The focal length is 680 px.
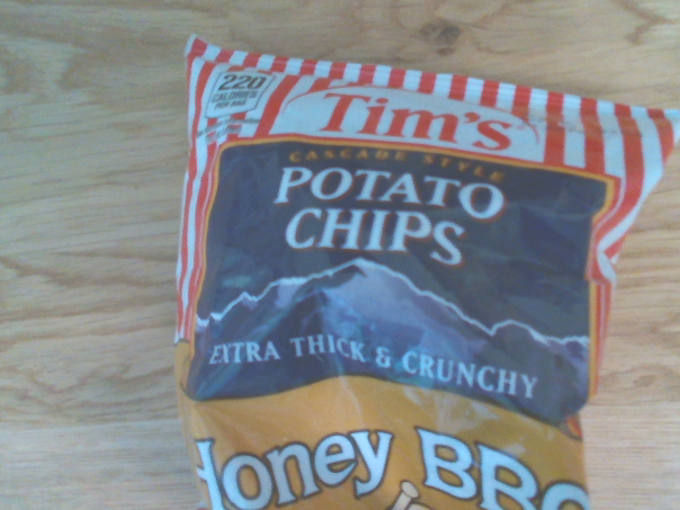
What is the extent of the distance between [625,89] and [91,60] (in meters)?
0.16

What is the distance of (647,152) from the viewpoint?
185mm

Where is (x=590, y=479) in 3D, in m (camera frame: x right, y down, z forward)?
(0.069, 0.062, 0.189)

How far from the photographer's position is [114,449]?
201 millimetres

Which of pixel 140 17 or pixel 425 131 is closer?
pixel 425 131

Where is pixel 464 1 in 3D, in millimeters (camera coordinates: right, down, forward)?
(38, -77, 208)

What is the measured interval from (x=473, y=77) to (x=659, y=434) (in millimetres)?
114

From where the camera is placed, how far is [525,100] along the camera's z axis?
19.1 cm

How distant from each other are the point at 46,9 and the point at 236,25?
63mm

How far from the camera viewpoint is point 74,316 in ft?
0.68

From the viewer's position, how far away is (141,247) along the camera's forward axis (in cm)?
20.8

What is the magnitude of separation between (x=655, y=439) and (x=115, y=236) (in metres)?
0.17

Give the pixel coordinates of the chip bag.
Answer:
(399, 322)

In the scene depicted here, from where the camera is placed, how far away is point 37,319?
20.8cm

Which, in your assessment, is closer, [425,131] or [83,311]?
[425,131]

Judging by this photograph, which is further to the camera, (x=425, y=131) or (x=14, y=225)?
(x=14, y=225)

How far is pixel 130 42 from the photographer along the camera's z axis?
0.711ft

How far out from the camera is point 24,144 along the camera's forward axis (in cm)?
21.5
